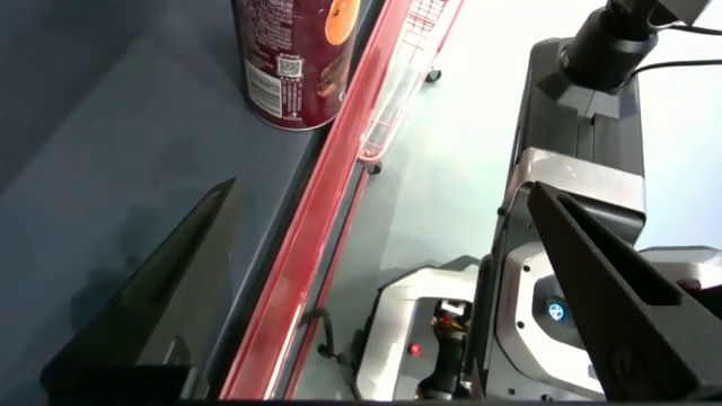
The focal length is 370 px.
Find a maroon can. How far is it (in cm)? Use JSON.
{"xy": [297, 33], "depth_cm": 17.4}
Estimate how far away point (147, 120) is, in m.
0.229
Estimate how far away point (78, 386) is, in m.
0.061
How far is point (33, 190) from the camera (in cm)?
20.1
